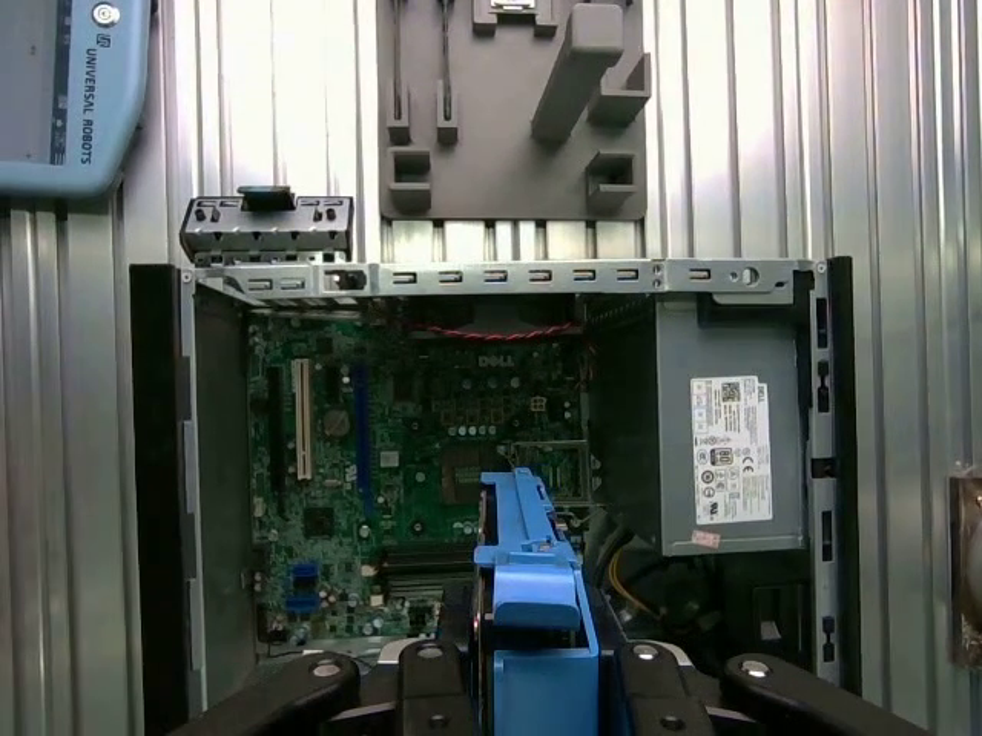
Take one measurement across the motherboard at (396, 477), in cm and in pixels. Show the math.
Physical size ≈ 24.6 cm
Endpoints: (250, 481), (590, 473)
Size in the image = √((590 - 250)² + (481 - 473)²) = 340 px
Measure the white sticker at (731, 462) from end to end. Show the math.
Physical size ≈ 7.7 cm
Endpoints: (728, 378), (734, 522)
Size in the image = √((734 - 728)² + (522 - 378)²) = 144 px
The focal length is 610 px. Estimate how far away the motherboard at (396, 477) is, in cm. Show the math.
Distance from the camera = focal length × physical size / size in the image = 610 × 24.6 / 340 = 44.1 cm
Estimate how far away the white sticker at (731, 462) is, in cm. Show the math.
Distance from the camera = focal length × physical size / size in the image = 610 × 7.7 / 144 = 32.6 cm
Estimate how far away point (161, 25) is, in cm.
45.2
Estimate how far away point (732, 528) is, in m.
0.32
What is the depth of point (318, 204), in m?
0.34
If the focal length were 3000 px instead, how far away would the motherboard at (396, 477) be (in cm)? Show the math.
Distance from the camera = focal length × physical size / size in the image = 3000 × 24.6 / 340 = 217.1 cm
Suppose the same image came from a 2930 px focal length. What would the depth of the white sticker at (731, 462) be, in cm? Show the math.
Distance from the camera = focal length × physical size / size in the image = 2930 × 7.7 / 144 = 156.7 cm
